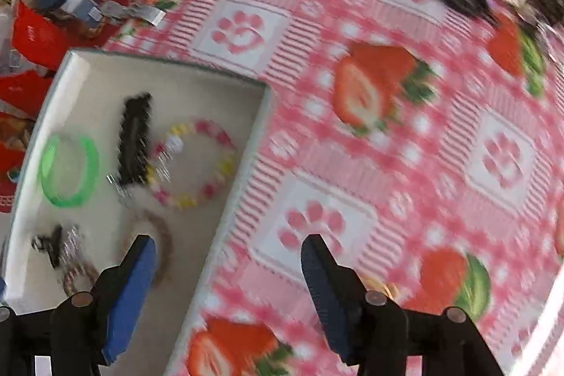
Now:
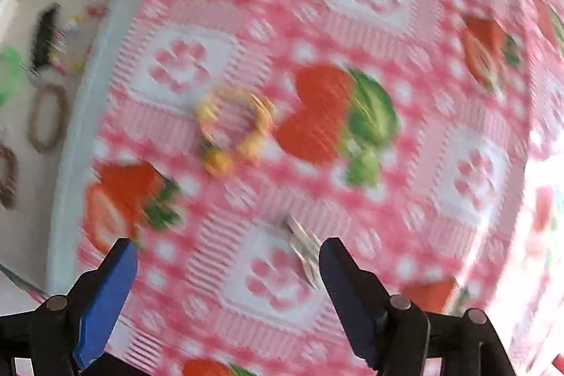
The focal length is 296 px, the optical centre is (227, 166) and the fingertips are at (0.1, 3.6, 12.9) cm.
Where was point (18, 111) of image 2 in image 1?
[101, 225]
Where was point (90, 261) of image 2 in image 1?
out of view
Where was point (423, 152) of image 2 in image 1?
[498, 325]
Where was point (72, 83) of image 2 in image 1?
[178, 221]
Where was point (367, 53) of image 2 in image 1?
[485, 237]
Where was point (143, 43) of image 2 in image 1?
[269, 191]
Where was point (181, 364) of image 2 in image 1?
out of view
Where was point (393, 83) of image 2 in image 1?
[496, 266]
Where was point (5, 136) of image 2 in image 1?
[83, 246]
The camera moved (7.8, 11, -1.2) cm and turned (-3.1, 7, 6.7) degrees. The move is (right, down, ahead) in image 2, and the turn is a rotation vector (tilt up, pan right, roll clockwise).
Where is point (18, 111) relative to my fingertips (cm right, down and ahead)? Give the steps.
Match in image 1: (101, 225)
Lens distortion: too large to triangulate
Depth: about 24.2 cm
Right of the camera: about -21.2 cm
Down from the camera: about -5.6 cm
Offset = (right, down, depth) - fingertips = (-21.2, -5.6, 24.2) - (0.1, 3.6, 12.9) = (-21.3, -9.2, 11.3) cm
Between the fingers? no
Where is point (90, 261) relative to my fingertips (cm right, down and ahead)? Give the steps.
Match in image 1: out of view, so can't triangulate
Depth: about 22.5 cm
Right of the camera: about -11.7 cm
Down from the camera: about 8.1 cm
Offset = (right, down, depth) - fingertips = (-11.7, 8.1, 22.5) - (0.1, 3.6, 12.9) = (-11.8, 4.5, 9.6) cm
Between the fingers? no
